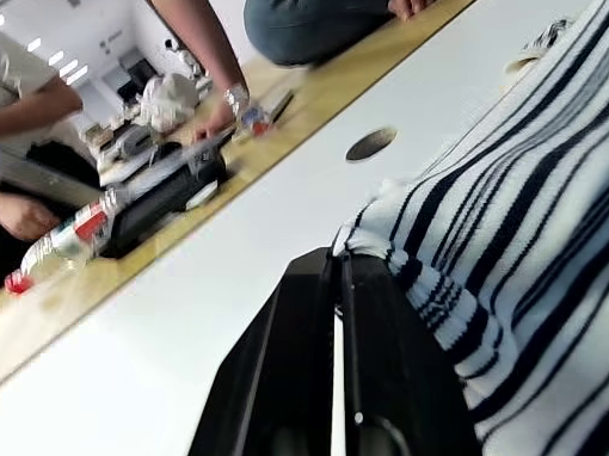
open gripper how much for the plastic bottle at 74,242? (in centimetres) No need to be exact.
I'd estimate 7 cm.
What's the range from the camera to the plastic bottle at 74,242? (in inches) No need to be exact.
20 in from the camera.
